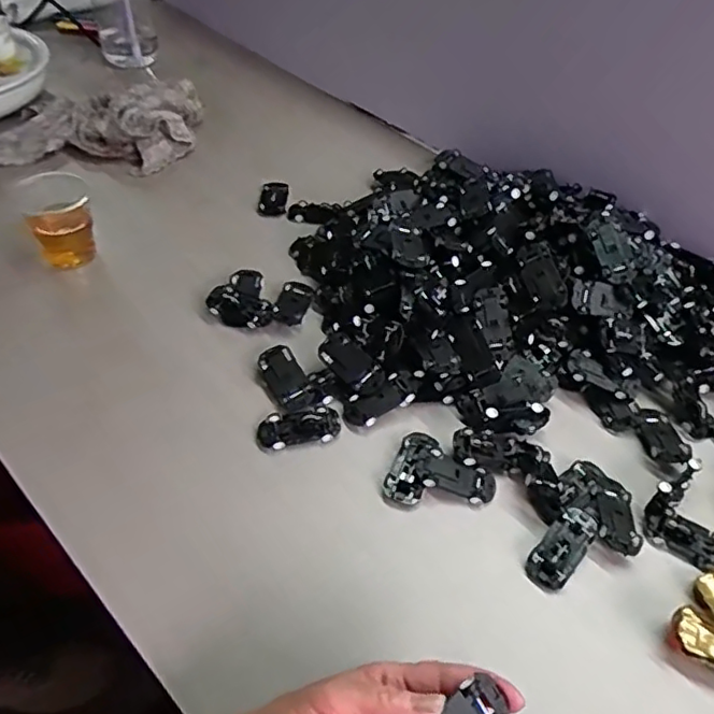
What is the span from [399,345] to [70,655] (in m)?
0.798

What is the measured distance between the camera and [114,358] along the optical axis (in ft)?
1.903

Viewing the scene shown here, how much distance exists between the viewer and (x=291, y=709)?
32.9cm

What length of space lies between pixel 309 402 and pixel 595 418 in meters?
0.246

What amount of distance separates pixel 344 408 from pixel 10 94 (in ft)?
1.892

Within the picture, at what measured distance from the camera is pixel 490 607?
440mm

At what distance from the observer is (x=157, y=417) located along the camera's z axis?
0.554 m

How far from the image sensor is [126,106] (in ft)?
2.531

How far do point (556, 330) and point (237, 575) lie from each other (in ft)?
1.096

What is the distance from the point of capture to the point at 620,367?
0.537 metres

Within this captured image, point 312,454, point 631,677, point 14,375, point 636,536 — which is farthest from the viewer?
point 14,375

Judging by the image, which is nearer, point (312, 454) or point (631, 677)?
point (631, 677)

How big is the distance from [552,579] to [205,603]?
0.246 m

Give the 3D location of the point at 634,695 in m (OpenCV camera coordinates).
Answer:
(0.179, 0.217, 0.400)

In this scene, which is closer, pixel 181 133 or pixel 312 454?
pixel 312 454

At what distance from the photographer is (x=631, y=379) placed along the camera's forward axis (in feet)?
1.743

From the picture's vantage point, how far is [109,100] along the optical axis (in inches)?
30.36

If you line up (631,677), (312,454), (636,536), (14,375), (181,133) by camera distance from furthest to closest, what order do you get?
(181,133)
(14,375)
(312,454)
(636,536)
(631,677)

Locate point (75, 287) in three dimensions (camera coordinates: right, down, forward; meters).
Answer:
(-0.267, -0.067, 0.629)

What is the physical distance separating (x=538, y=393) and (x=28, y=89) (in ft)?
2.310

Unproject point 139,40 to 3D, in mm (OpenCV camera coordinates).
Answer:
(-308, -451, 918)

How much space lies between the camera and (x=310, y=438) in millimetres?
514

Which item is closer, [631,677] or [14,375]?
[631,677]
